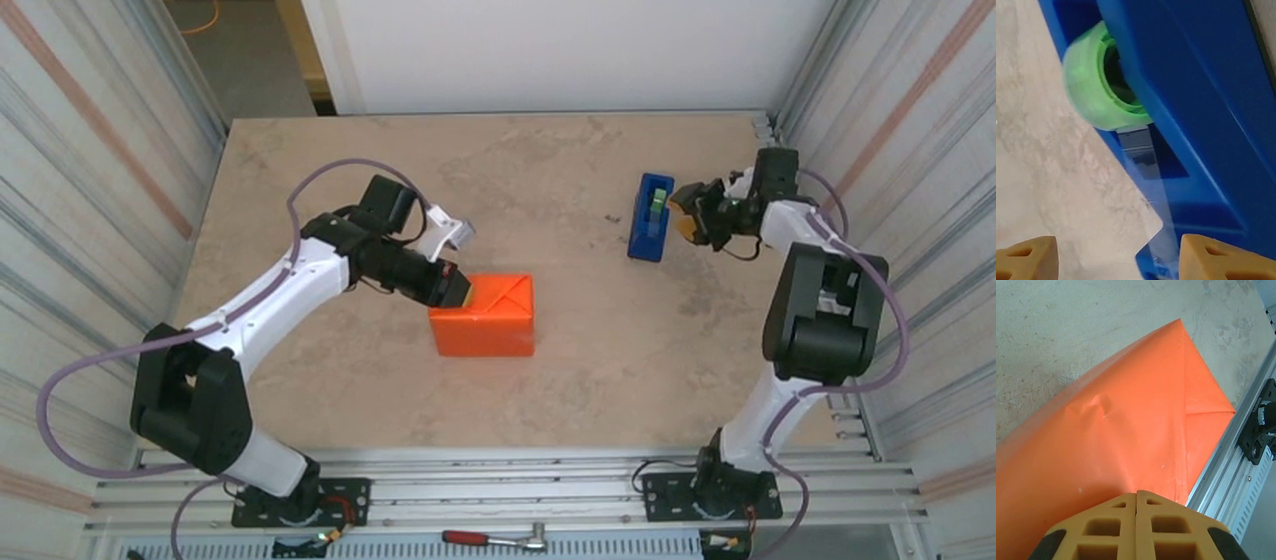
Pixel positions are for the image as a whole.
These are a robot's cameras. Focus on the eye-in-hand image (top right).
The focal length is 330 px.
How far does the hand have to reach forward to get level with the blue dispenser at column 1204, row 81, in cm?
4.6 cm
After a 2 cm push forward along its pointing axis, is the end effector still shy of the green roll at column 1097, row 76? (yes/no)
yes
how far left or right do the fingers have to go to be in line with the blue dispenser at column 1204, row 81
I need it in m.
0.030 m to the right
